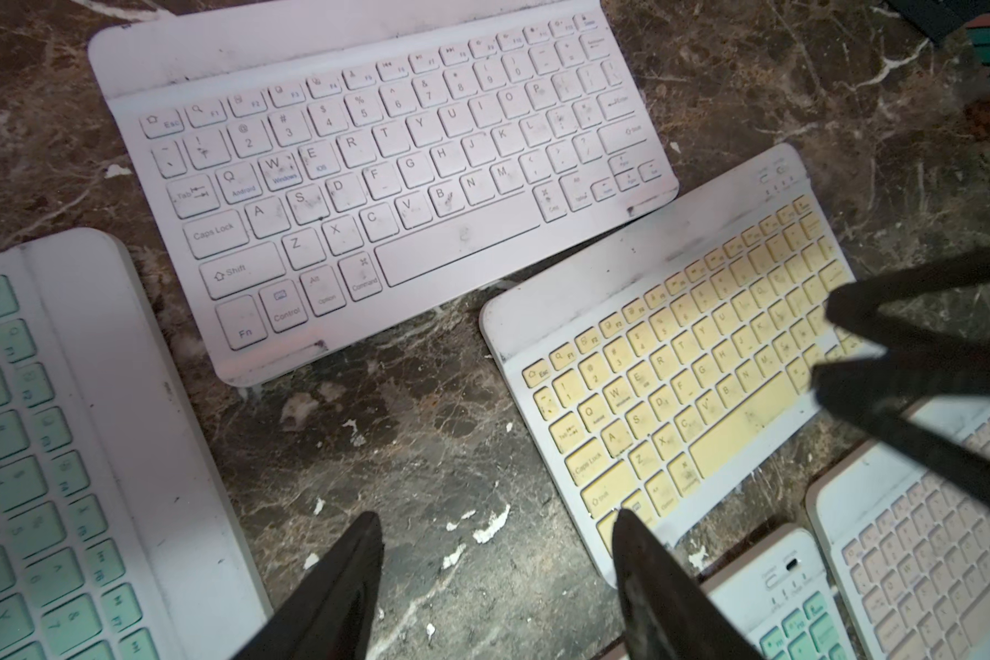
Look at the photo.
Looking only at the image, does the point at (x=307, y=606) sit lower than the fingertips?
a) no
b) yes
b) yes
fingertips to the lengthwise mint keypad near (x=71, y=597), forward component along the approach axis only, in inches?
0.5 inches
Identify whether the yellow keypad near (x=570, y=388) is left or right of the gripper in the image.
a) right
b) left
a) right
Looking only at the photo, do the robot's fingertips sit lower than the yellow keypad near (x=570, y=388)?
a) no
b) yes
b) yes
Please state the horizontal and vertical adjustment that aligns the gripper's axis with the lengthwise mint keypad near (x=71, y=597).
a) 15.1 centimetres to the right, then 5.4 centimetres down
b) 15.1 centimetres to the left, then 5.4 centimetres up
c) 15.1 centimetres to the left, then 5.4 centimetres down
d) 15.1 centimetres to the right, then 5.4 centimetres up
c) 15.1 centimetres to the left, then 5.4 centimetres down
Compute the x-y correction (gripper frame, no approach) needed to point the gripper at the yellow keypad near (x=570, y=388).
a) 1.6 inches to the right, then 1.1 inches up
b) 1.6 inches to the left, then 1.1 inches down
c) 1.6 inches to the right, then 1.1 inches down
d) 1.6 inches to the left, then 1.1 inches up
c) 1.6 inches to the right, then 1.1 inches down
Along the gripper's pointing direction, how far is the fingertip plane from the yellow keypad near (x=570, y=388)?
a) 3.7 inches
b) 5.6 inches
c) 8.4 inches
a) 3.7 inches
